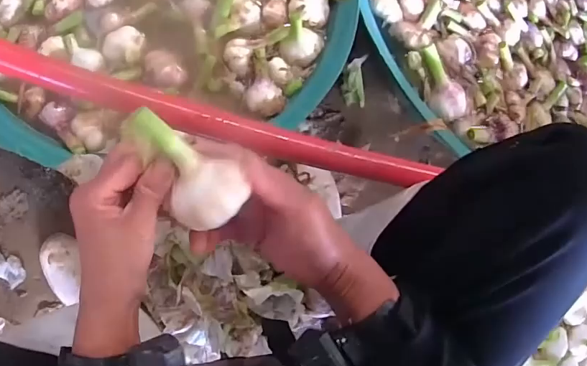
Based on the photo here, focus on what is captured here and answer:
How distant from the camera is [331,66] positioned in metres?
0.512

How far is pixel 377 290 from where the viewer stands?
1.013ft

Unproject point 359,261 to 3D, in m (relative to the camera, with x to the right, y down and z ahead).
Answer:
(0.048, 0.054, 0.310)

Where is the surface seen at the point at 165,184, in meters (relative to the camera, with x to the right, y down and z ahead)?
(-0.085, 0.001, 0.287)

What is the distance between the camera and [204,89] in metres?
0.501

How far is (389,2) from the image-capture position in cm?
55.5

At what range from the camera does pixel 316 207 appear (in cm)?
29.4

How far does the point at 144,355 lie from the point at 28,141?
32.4 cm

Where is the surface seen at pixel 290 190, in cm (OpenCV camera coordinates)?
(-0.2, 0.5, 28.8)

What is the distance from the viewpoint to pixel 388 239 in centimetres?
38.1

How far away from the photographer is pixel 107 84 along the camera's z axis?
1.109 feet

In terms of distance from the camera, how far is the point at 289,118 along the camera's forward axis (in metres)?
0.502

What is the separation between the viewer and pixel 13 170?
57.9cm
